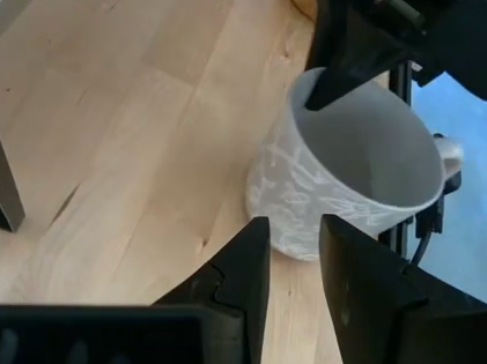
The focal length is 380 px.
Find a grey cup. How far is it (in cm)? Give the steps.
Location: (353, 162)
Endpoints: (280, 251), (398, 98)
Span in pixels = √((398 − 280)² + (251 − 98)²) = 193 px
Actual span ≈ 12.6 cm
Depth = focal length × actual span / span in pixels = 380 × 12.6 / 193 = 24.8 cm
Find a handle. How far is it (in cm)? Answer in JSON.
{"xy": [450, 148], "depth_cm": 30.8}
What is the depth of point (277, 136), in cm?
21.6
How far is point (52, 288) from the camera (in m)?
0.202
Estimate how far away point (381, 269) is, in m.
0.071
